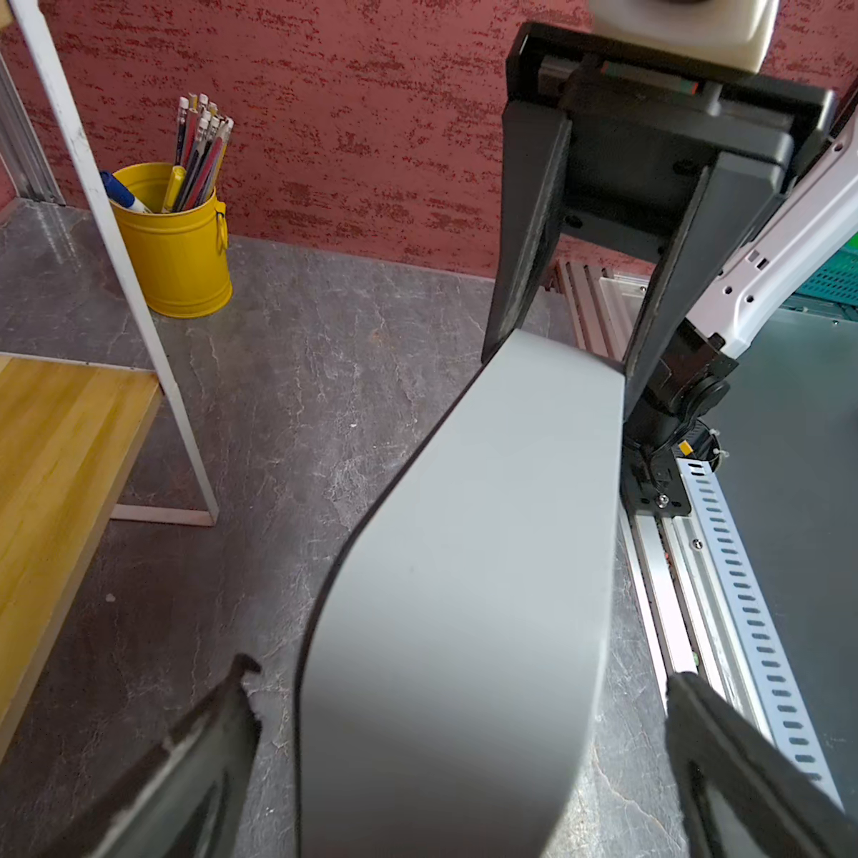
Input: In your own frame, how far and which ways do you need to move to touch the clock at <468, 593>? Answer in centimeters.
Output: right by 0.1 cm, up by 3.6 cm and back by 1.0 cm
